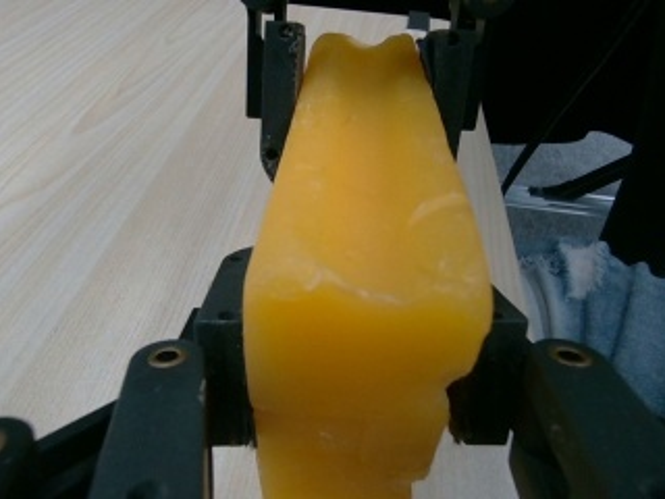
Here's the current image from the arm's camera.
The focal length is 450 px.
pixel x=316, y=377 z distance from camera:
6 cm
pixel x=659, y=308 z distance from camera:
24 cm
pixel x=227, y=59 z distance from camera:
37 cm
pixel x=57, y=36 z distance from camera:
37 cm
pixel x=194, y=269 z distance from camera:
20 cm
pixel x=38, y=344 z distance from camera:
17 cm
